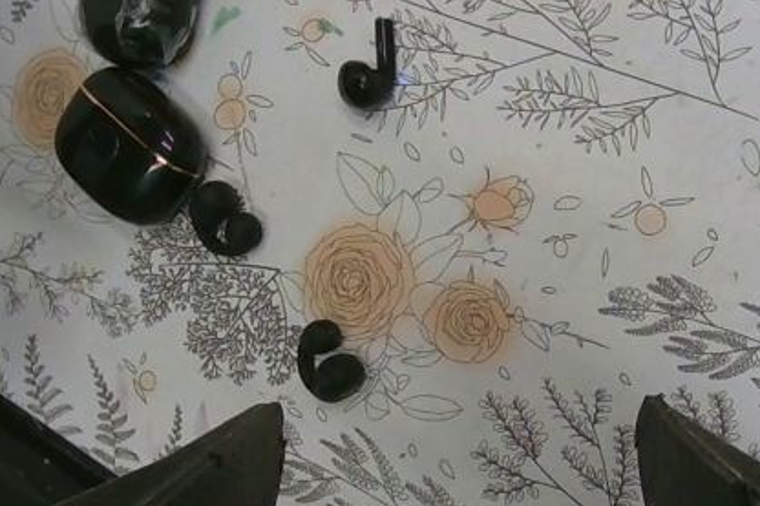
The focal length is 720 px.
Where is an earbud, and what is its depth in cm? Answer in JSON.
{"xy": [338, 375], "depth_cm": 23.2}
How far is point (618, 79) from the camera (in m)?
0.219
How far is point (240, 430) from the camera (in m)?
0.124
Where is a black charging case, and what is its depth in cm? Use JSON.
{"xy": [130, 145], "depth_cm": 24.1}
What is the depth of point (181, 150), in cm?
24.3
